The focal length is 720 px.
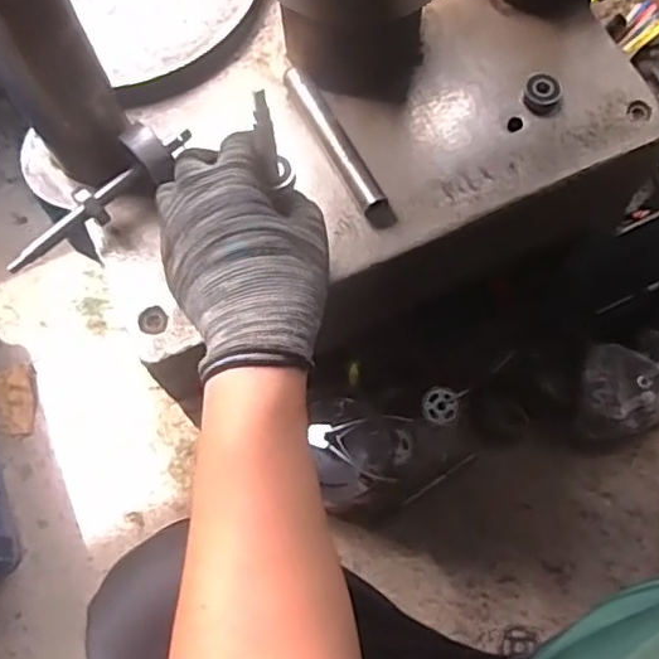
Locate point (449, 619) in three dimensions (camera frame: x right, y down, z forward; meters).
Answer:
(0.146, 0.348, 0.852)

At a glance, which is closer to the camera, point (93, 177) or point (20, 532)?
point (93, 177)

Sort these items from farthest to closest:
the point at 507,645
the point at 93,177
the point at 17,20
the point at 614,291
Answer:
the point at 614,291 → the point at 507,645 → the point at 93,177 → the point at 17,20

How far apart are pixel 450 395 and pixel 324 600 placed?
56.3 centimetres

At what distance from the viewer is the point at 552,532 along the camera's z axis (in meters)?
0.866

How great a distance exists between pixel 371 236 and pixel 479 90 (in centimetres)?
16.4

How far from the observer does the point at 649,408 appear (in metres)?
0.874

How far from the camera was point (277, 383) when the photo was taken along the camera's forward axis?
0.399 meters

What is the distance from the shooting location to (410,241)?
0.538 metres

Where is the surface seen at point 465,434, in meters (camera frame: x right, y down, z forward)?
(0.176, 0.134, 0.906)

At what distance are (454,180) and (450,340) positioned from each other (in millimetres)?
395

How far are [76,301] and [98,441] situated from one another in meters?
0.194

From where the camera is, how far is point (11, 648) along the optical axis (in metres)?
0.859

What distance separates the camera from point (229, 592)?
36.7 cm

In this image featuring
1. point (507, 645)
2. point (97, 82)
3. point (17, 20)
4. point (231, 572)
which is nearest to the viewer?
point (231, 572)

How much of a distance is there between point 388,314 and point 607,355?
0.900ft

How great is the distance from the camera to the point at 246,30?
609mm

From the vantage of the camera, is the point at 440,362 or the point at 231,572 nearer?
the point at 231,572

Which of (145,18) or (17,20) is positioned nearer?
(17,20)

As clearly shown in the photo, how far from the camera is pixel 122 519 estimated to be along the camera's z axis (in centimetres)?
91.4

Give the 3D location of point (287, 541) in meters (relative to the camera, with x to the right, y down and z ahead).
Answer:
(-0.021, 0.114, 0.387)

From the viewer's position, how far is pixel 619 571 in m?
0.849

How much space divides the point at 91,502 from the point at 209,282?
608 millimetres
